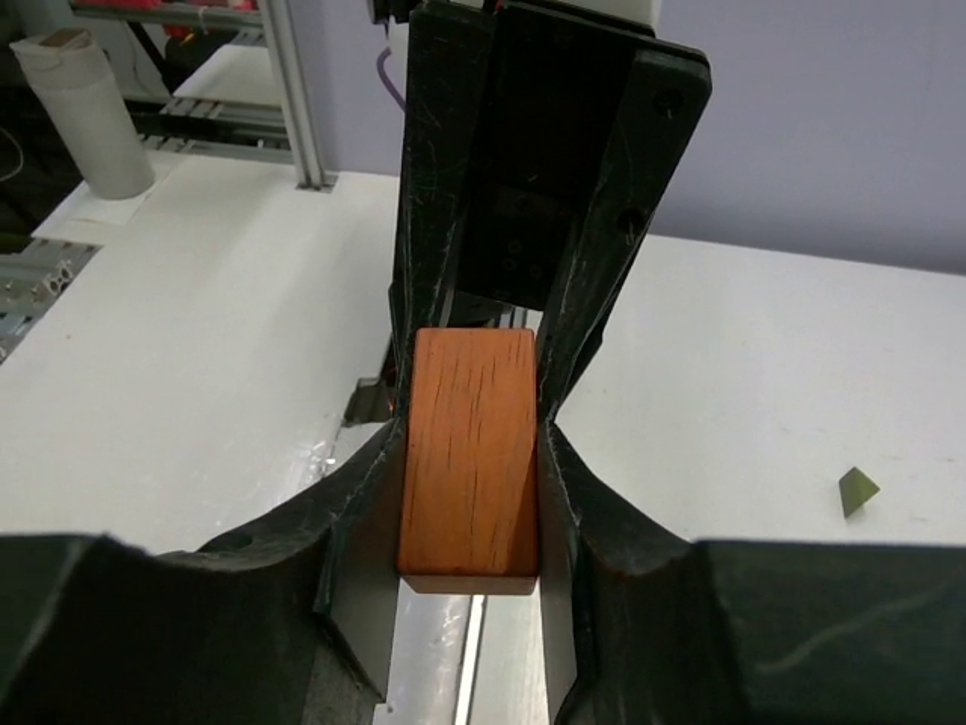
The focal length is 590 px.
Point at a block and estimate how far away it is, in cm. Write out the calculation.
Position in the image: (470, 455)
Edges: (467, 327), (467, 594)
Span in pixels = 594 − 327 = 267 px
Actual span ≈ 6.3 cm
Depth = focal length × actual span / span in pixels = 590 × 6.3 / 267 = 13.9 cm
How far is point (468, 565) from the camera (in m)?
0.123
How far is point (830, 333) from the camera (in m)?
0.683
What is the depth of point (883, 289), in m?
0.737
